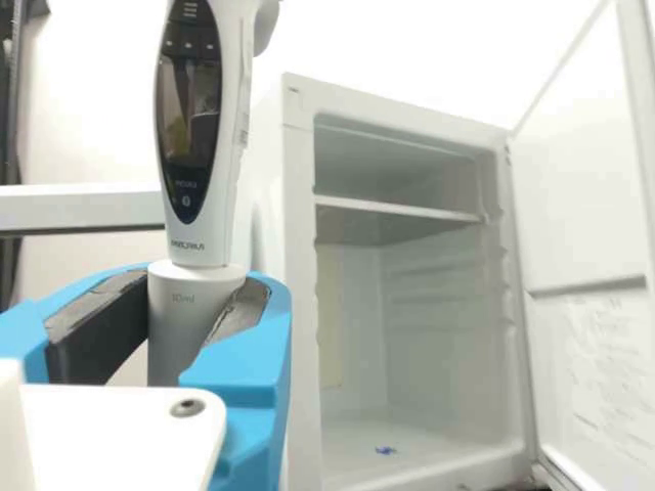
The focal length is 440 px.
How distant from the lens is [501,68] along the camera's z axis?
66.9 centimetres

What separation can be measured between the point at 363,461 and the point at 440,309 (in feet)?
0.815

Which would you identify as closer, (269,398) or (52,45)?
(269,398)

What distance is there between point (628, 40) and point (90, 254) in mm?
1222

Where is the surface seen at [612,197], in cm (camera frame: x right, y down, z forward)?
(21.3, -3.6, 34.2)

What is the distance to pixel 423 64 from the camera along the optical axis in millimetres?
805

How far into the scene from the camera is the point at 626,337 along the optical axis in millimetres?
334

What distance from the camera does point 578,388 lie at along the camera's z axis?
0.416 metres

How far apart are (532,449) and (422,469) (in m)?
0.147

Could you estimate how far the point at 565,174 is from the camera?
1.378ft

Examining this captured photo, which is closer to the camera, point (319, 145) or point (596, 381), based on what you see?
point (596, 381)

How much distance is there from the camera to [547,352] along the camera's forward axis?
0.483 m

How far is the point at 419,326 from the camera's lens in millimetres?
687

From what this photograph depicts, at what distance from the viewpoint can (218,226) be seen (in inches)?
4.69

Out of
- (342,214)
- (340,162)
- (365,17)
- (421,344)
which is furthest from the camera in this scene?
(365,17)

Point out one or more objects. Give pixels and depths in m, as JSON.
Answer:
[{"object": "grey barrel", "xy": [186, 312], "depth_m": 0.118}]

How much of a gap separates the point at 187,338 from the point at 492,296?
50.9 centimetres

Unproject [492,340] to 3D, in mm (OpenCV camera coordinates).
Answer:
(202, 120, 563)
